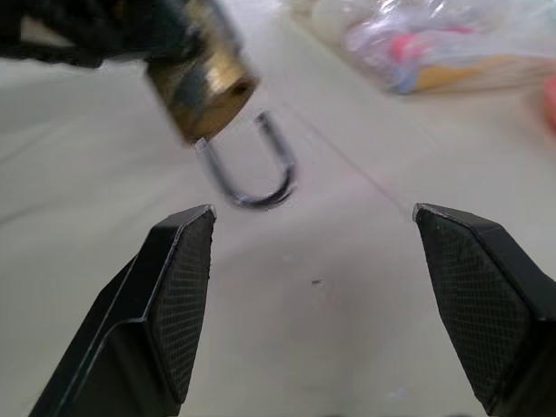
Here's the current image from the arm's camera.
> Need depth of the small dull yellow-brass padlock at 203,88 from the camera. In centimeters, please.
10.6 centimeters.
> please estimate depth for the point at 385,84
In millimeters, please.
415 millimeters.
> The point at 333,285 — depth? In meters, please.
0.200 meters.
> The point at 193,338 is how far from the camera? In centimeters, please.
7.8 centimeters.
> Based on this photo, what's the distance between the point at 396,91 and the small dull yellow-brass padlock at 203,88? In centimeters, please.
35.3 centimeters.
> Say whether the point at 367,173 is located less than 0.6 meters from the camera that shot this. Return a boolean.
True
